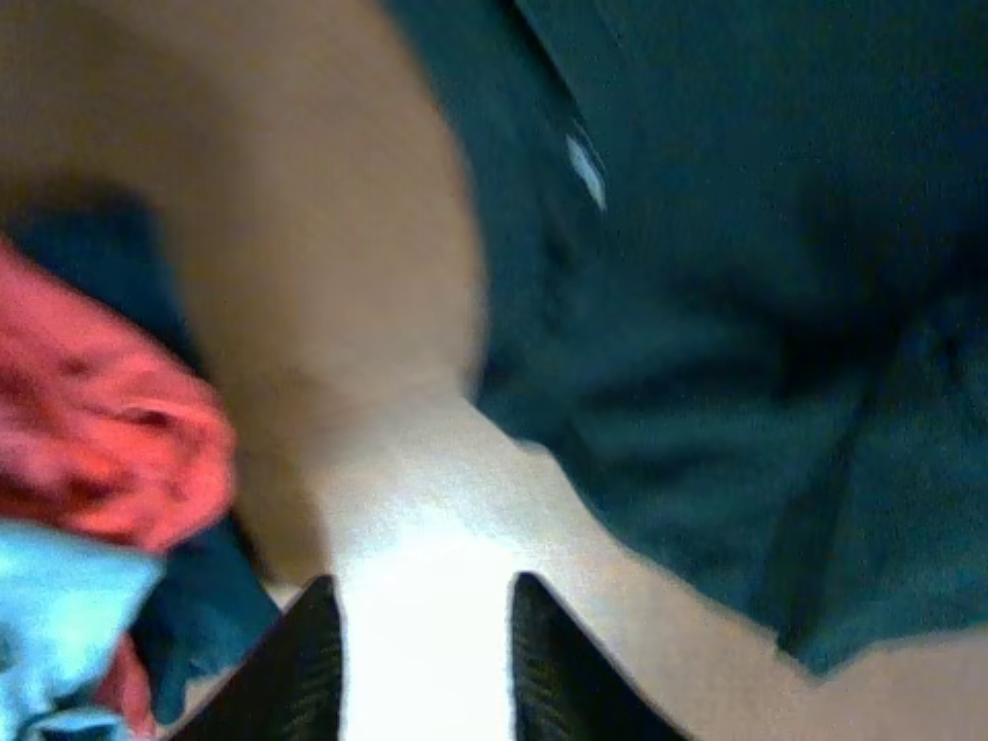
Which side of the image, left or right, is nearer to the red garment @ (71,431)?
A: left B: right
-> A
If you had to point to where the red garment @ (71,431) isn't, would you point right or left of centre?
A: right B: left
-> A
